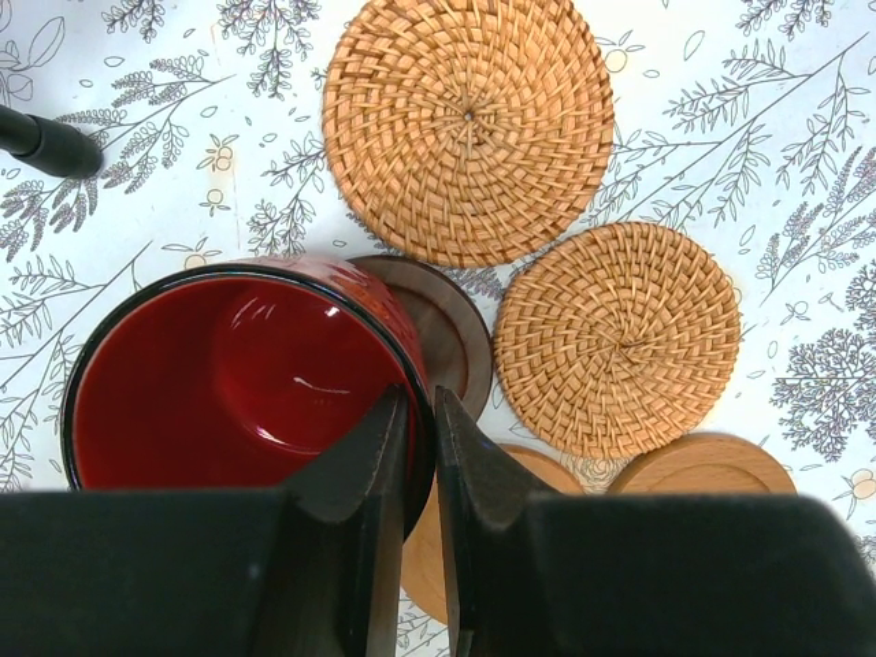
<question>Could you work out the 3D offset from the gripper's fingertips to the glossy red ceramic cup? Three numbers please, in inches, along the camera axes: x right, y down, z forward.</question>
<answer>(-2.5, -0.2, 1.1)</answer>
